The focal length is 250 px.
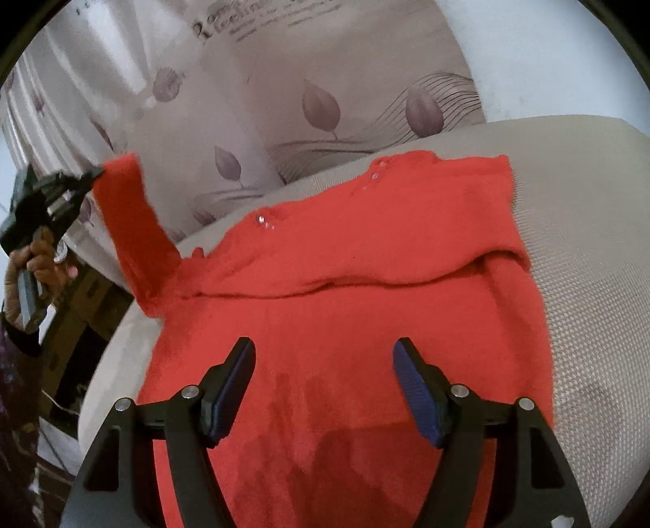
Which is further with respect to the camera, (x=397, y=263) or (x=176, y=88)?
(x=176, y=88)

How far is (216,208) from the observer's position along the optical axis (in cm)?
51.8

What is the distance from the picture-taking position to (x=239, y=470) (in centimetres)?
10.8

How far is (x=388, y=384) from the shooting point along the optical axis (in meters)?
0.112

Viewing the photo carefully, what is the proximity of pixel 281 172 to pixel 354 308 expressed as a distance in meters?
0.337

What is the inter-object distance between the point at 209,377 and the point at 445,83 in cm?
40.5

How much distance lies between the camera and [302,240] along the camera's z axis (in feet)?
0.789

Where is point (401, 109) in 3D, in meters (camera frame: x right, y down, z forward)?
(0.113, -0.242, 0.291)

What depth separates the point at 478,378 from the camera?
0.089m

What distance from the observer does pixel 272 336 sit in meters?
0.177

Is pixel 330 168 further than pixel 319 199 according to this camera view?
Yes

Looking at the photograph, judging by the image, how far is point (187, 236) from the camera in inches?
23.81

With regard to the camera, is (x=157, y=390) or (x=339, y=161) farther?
(x=339, y=161)

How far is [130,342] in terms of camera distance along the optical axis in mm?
352

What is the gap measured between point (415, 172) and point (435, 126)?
0.162 metres

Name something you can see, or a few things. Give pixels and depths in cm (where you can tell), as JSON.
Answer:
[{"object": "beige woven cushion", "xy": [589, 284]}, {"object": "small red knitted sweater", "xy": [365, 260], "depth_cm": 17.3}, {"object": "red sleeve", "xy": [130, 228]}]

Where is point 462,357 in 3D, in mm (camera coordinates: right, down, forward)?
(65, 38, 100)

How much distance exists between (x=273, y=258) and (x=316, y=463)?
0.615 feet
